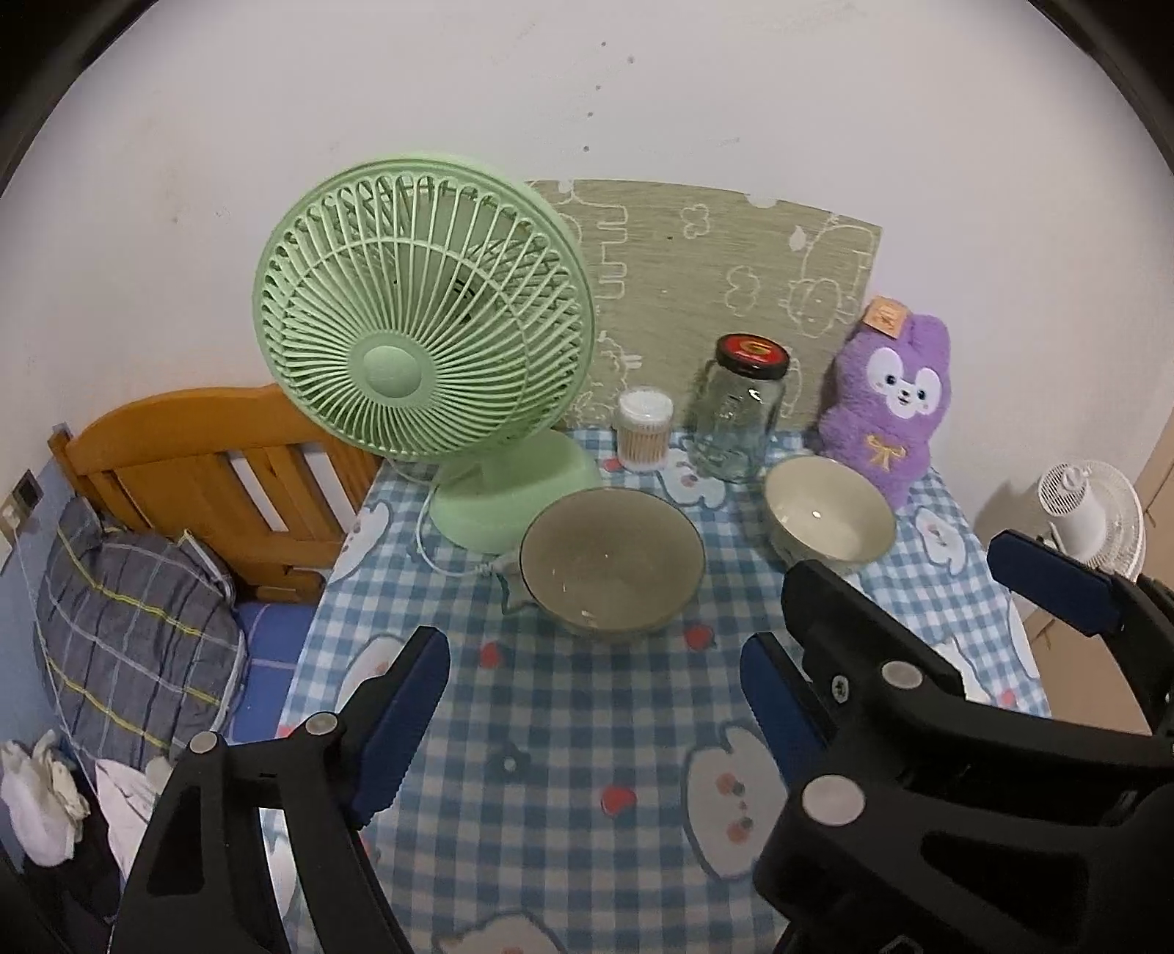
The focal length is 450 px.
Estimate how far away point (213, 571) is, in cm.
63.0
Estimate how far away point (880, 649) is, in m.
0.06
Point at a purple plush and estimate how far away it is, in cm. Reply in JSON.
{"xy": [885, 399], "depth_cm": 37.5}
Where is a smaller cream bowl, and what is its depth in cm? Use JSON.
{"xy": [829, 518], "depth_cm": 37.9}
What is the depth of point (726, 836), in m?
0.23
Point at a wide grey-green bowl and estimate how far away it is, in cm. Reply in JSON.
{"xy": [613, 561], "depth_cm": 34.9}
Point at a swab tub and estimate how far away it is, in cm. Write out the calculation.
Pixel: (645, 429)
Opposite edges: (637, 471), (647, 388)
Apparent size = √((647 − 637)² + (471 − 388)²) = 84 px
Actual size ≈ 8.6 cm
Distance = focal length × actual size / apparent size = 450 × 8.6 / 84 = 46.1 cm
